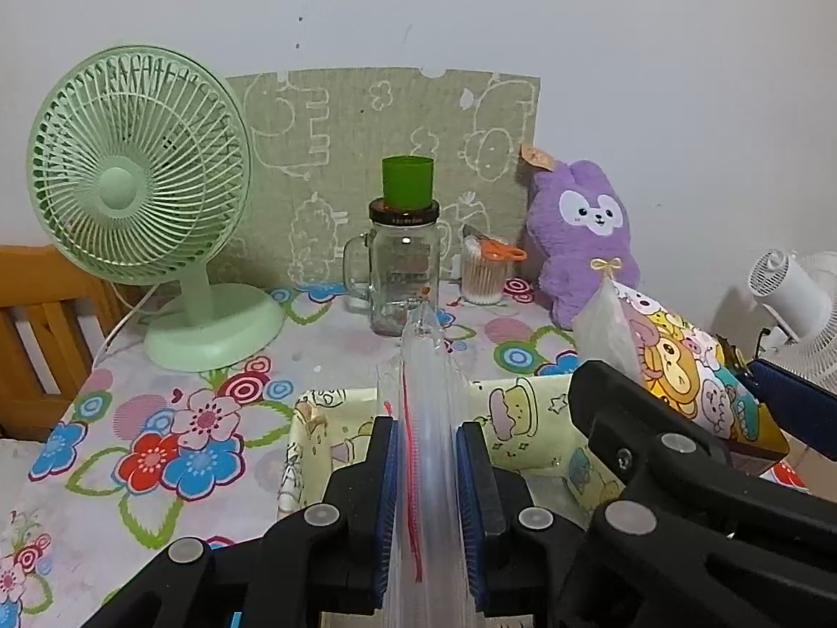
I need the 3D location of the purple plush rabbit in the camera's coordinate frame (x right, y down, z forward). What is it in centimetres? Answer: [18.0, -11.6, 49.0]
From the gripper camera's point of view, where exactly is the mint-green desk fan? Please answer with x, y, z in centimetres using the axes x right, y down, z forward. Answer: [-21.5, -12.5, 26.5]
